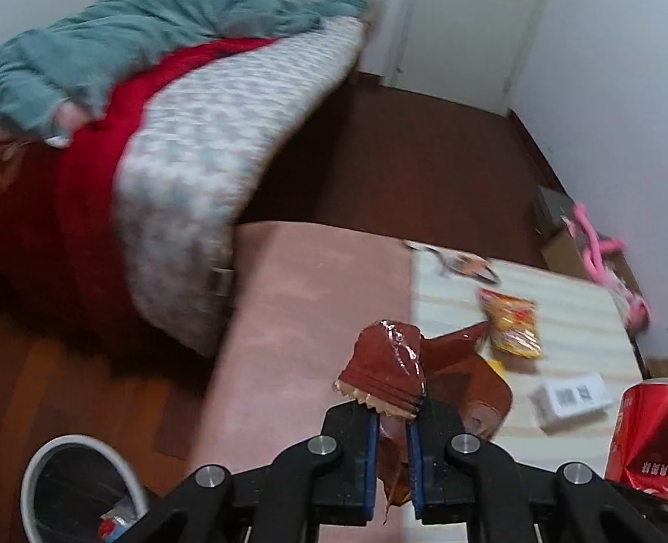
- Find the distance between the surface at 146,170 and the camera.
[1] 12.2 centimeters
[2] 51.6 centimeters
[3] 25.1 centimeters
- [2]
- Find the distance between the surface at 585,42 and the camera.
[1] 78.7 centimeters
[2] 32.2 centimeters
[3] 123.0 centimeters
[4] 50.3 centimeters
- [3]
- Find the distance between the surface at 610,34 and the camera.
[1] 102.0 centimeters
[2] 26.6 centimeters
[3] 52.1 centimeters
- [1]
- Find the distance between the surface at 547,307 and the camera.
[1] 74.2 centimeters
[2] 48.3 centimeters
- [2]
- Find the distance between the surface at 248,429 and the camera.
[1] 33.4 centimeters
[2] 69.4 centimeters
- [1]
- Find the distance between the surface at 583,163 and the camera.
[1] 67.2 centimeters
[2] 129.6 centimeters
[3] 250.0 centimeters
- [2]
